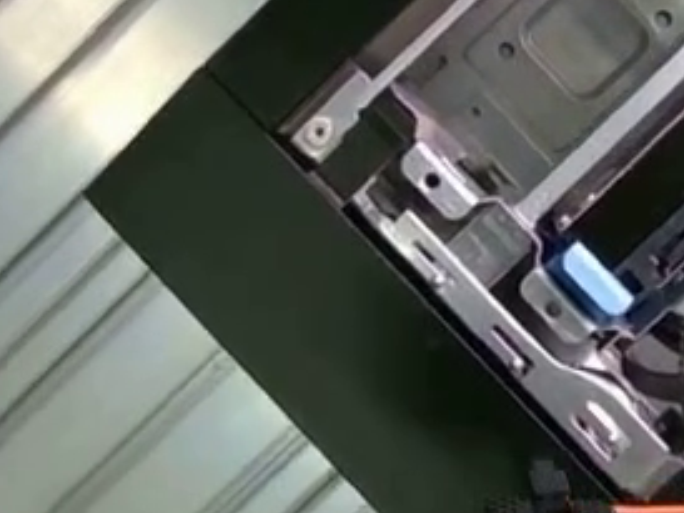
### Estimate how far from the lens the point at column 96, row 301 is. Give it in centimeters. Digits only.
39.3

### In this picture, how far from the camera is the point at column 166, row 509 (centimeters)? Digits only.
39.3

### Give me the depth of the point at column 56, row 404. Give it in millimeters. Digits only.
399

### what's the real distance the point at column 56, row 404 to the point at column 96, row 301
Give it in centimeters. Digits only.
4.2

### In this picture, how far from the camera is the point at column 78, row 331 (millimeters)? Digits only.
395

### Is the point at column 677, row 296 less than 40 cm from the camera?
yes

